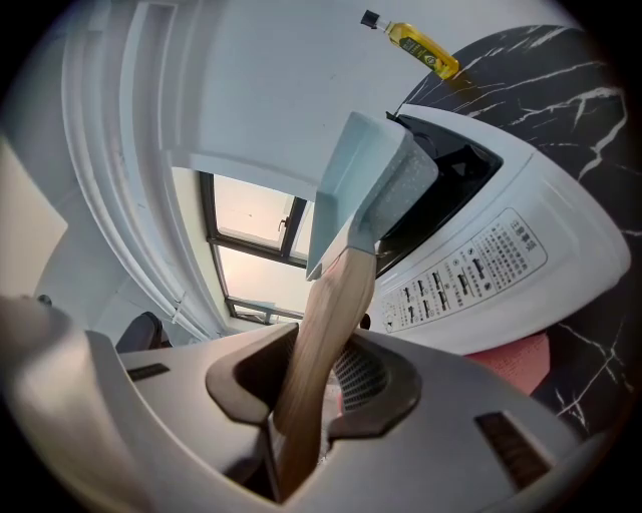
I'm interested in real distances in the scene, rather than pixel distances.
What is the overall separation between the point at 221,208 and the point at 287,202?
0.644 meters

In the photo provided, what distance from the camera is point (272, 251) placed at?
161.8cm

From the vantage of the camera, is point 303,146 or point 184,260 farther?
point 184,260

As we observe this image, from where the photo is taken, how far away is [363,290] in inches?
2.95

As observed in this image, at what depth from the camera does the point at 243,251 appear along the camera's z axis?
157.7cm

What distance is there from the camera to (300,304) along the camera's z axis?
2.653 metres

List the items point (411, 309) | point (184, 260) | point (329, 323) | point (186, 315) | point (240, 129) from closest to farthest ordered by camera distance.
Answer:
1. point (329, 323)
2. point (411, 309)
3. point (240, 129)
4. point (184, 260)
5. point (186, 315)

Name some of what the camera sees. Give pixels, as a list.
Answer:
- pan (366, 186)

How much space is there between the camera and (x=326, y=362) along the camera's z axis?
69 mm

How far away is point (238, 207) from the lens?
1.249 metres

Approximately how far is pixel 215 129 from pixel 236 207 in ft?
2.430

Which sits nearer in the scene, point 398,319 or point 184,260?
point 398,319

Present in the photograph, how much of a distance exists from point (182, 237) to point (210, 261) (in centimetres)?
58.9

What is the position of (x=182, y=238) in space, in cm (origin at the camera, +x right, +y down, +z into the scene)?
(-127.8, -12.9, 112.2)

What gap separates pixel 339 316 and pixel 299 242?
1.527m

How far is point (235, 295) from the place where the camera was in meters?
2.538

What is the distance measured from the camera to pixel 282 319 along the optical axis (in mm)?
3040

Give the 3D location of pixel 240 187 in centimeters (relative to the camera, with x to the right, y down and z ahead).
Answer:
(-65.1, -53.2, 110.5)
